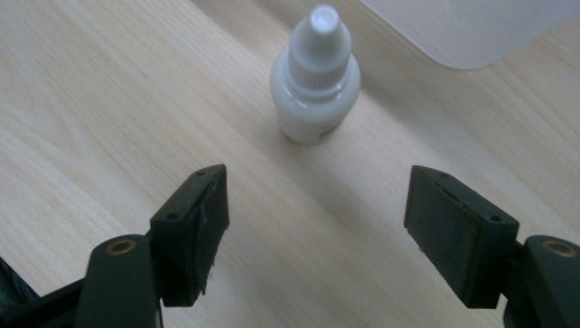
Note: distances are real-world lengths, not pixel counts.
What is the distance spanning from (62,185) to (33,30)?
0.082m

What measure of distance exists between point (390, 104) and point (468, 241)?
0.293ft

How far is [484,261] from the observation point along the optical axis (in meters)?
0.069

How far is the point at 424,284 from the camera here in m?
0.141

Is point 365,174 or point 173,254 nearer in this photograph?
point 173,254

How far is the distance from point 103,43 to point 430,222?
0.171 m

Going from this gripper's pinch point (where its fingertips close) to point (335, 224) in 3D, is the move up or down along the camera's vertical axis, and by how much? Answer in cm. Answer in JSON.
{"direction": "down", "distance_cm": 2.3}

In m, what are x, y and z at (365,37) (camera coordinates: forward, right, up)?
(0.148, 0.038, 0.063)

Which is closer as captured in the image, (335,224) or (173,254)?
(173,254)

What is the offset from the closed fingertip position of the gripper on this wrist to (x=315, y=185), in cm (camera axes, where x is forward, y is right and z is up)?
(3.3, 0.4, -0.4)

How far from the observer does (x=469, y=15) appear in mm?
147

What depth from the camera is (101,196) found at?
0.483ft

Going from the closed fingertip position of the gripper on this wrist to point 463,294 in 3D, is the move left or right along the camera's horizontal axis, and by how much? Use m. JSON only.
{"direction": "right", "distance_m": 0.034}

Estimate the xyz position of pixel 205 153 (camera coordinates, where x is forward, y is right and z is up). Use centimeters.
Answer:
(14.7, -4.1, 0.5)

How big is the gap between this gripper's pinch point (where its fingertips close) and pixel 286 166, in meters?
0.035

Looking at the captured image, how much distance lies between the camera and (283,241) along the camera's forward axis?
14.4 cm

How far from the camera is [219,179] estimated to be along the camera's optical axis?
0.091 m

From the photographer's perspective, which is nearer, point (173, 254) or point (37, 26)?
point (173, 254)

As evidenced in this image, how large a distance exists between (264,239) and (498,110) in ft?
0.429

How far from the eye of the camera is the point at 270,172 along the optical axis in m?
0.146

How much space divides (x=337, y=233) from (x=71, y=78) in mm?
155

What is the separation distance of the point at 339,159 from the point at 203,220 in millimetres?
84

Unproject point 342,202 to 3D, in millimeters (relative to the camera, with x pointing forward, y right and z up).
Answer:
(144, 26, -19)

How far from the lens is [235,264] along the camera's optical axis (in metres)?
0.144

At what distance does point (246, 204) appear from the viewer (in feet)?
0.477
